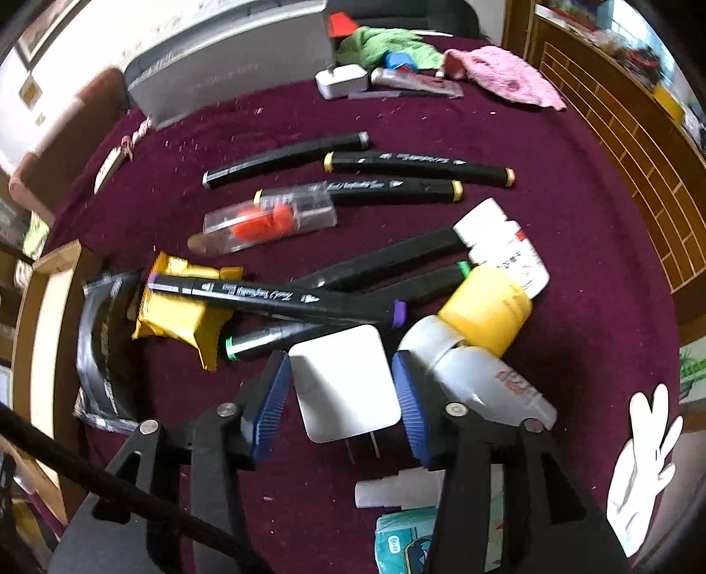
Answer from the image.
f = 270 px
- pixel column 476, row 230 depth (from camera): 5.2 inches
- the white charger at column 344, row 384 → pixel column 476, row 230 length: 4.1 inches
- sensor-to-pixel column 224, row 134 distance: 9.8 inches
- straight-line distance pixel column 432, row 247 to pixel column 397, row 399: 3.4 inches
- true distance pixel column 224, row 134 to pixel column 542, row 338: 13.7 inches
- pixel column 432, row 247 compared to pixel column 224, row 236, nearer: Pixel column 432, row 247
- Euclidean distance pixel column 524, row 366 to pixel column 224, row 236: 8.1 inches
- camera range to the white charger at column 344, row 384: 4.5 inches
